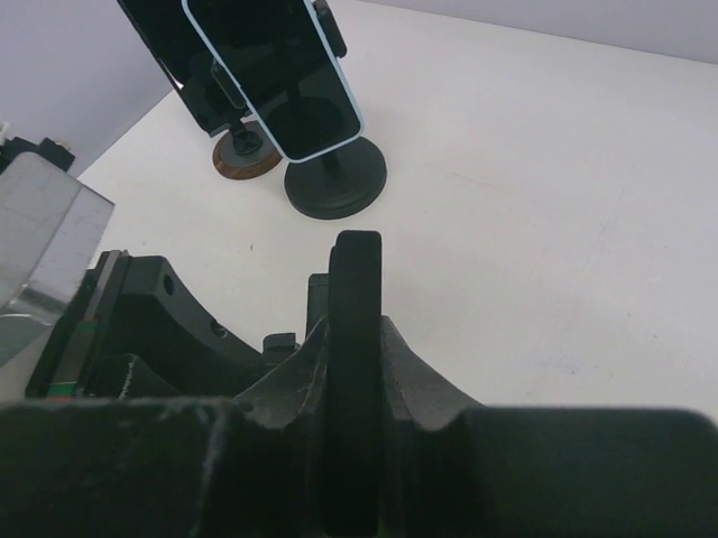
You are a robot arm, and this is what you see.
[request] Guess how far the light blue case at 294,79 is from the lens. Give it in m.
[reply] ~0.320 meters
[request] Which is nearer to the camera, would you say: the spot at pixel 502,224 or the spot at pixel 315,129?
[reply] the spot at pixel 315,129
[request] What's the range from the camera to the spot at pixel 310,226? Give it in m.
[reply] ~0.456 meters
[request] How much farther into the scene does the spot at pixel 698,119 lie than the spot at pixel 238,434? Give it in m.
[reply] ~0.401 meters
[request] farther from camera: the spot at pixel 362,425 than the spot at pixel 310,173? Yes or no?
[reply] no
